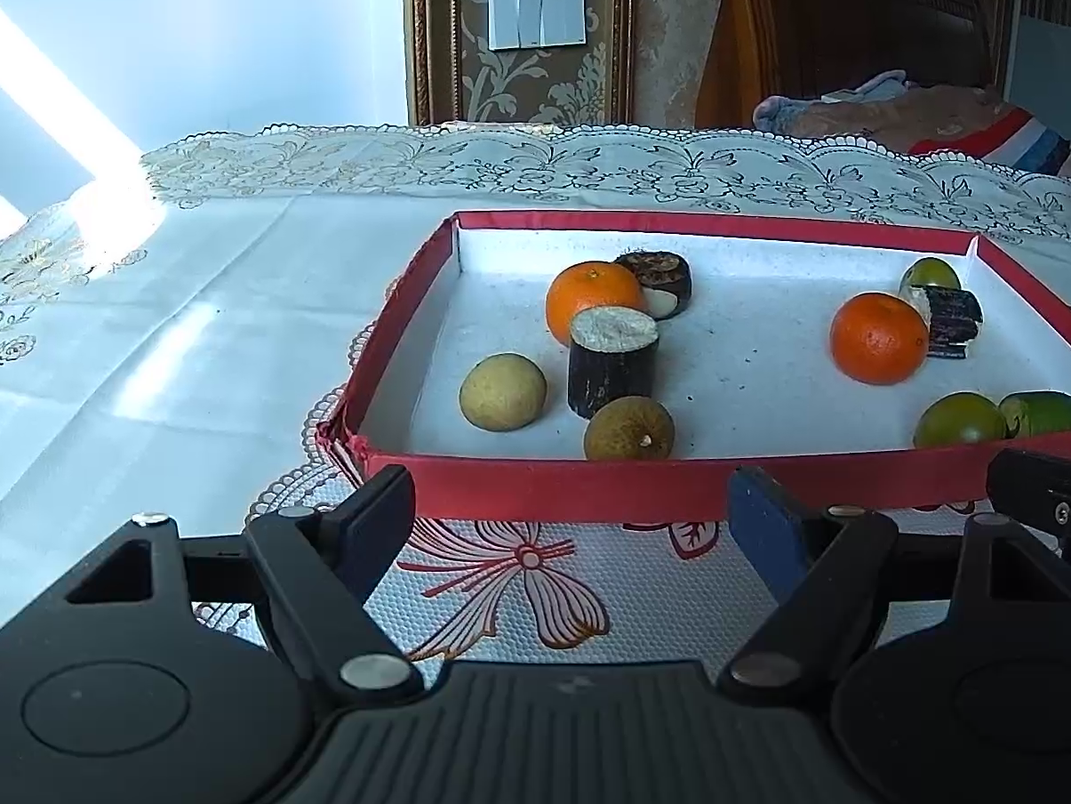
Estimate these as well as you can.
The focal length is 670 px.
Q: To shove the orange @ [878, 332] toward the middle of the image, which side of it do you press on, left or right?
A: right
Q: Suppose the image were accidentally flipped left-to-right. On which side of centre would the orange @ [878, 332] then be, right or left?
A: left
